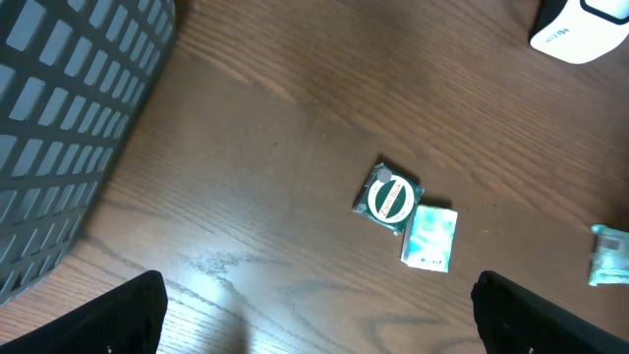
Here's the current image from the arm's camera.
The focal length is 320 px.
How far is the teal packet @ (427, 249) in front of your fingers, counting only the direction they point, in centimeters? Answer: Approx. 23.1 centimeters.
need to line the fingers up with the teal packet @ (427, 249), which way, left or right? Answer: Right, judging by the image.
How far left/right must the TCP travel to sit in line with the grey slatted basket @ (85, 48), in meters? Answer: That's 0.154 meters left.
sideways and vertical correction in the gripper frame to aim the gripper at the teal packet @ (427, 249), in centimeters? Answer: It's 13.0 centimeters right and 17.0 centimeters down in the gripper's frame.
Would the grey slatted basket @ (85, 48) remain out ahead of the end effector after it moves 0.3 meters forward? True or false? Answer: False.
